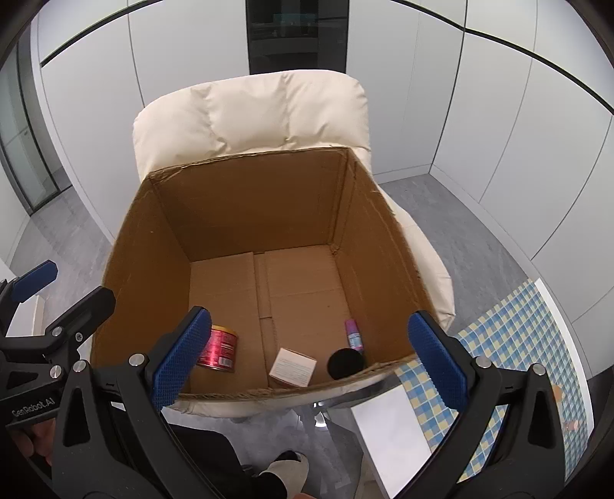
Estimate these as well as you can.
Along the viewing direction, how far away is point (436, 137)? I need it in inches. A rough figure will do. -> Roughly 48 inches
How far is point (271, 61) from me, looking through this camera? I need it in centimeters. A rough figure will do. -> Roughly 62 centimeters
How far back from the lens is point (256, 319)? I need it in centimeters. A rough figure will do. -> Roughly 37 centimeters
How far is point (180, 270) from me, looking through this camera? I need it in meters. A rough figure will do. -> Roughly 0.38 meters
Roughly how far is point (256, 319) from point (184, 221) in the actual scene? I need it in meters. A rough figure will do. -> Roughly 0.20 meters
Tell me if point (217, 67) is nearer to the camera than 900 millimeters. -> Yes
